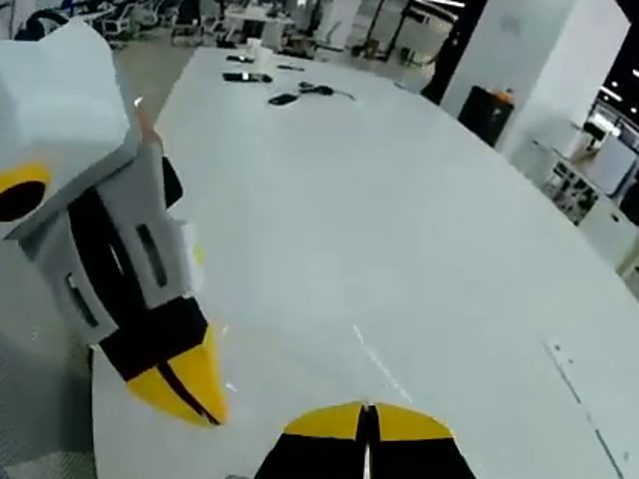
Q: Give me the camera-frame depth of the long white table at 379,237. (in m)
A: 0.492m.
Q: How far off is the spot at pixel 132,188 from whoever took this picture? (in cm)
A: 11.8cm.
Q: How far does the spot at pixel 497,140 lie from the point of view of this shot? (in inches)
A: 78.1in.
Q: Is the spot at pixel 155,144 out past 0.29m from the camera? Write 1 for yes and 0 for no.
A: 0
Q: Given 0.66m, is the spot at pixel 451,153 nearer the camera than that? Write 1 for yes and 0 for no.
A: 0
